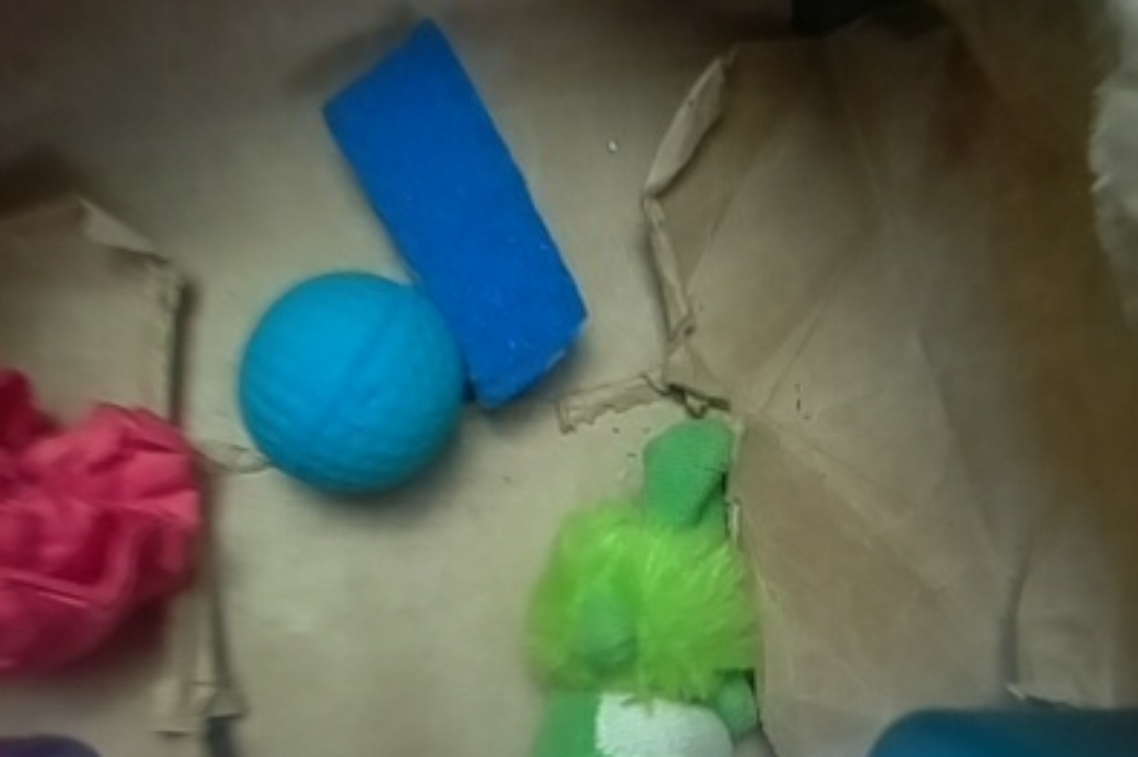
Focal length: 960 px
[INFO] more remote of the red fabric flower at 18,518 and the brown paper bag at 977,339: brown paper bag
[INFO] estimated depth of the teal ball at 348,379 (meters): 0.155
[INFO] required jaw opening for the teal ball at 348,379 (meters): 0.038
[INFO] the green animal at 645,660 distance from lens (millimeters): 158
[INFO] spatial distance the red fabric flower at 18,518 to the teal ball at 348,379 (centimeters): 5.5
